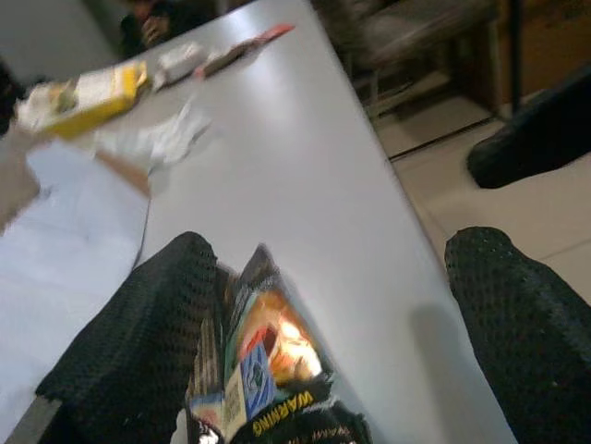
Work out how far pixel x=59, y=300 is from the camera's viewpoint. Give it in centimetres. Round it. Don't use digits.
Twenty centimetres
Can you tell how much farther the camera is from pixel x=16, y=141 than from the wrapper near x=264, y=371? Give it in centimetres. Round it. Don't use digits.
Twelve centimetres
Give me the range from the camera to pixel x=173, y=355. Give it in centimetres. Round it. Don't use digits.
Seven centimetres
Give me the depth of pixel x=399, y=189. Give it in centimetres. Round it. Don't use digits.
Twenty centimetres
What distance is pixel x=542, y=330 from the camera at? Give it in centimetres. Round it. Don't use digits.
Six centimetres
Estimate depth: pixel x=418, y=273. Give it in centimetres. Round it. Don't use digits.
Fifteen centimetres
